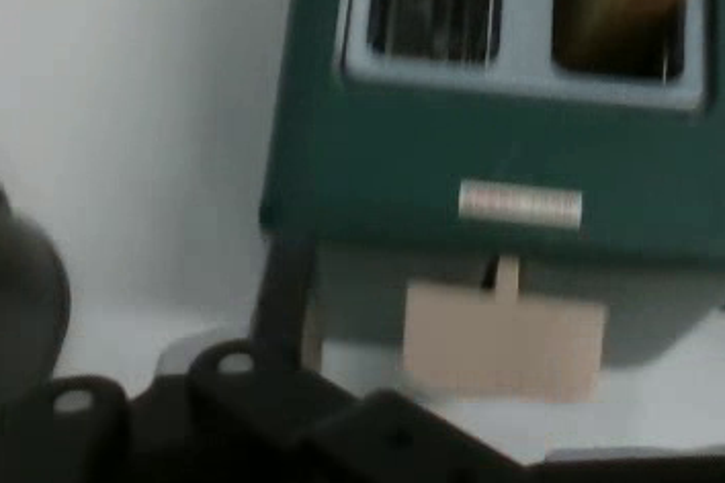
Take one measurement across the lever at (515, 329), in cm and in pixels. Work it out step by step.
True size ≈ 5.2 cm
Endpoints: (404, 326), (605, 333)
Size in pixels = √((605 − 404)² + (333 − 326)²) = 201 px
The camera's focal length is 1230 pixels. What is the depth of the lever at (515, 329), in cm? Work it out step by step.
Depth = focal length × true size / size in pixels = 1230 × 5.2 / 201 = 31.8 cm
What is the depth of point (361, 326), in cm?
42.4
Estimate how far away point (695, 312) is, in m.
0.346
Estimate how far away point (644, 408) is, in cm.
46.3
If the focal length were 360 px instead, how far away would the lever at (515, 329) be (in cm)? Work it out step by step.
Depth = focal length × true size / size in pixels = 360 × 5.2 / 201 = 9.3 cm
